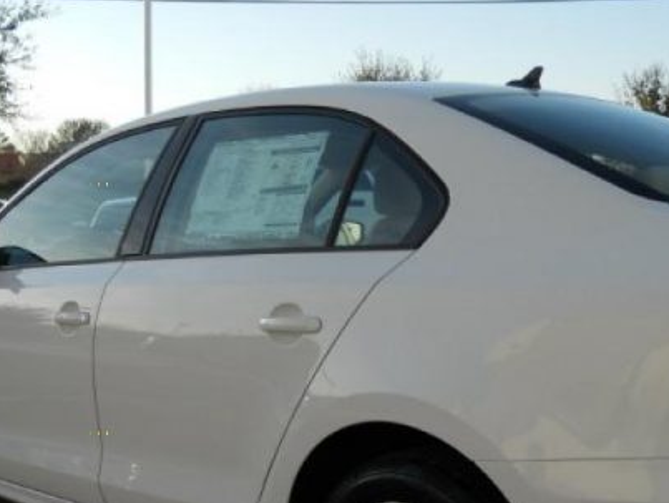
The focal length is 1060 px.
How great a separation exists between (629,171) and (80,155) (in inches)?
86.9

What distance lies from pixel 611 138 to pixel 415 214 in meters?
0.60

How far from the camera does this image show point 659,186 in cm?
247

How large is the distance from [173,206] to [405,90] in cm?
88

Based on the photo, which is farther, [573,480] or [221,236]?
[221,236]

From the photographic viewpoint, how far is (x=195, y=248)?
3281mm

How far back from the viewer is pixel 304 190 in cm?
306

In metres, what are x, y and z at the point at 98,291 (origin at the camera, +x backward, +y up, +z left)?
(-3.47, -0.13, 0.75)

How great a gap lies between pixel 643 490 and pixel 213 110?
1960 mm

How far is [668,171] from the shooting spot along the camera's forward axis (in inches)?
104

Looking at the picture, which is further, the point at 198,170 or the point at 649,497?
the point at 198,170

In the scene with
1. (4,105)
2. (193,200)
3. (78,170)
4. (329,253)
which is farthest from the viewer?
(4,105)

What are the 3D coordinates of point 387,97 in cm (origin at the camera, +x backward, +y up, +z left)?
(-299, 43, -15)

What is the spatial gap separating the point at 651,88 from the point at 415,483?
35454mm

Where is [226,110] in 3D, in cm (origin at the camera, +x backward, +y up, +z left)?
(-344, 44, 34)

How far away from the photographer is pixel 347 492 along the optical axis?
8.71ft

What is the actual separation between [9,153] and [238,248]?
28.5 meters

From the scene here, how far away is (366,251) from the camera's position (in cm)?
274

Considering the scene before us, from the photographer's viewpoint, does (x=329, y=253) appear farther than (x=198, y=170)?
No

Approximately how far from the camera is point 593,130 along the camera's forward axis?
113 inches

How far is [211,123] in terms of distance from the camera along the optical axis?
3466 millimetres

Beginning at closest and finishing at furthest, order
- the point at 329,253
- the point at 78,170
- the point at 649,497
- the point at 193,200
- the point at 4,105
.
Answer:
the point at 649,497 → the point at 329,253 → the point at 193,200 → the point at 78,170 → the point at 4,105

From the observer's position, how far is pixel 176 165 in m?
3.50
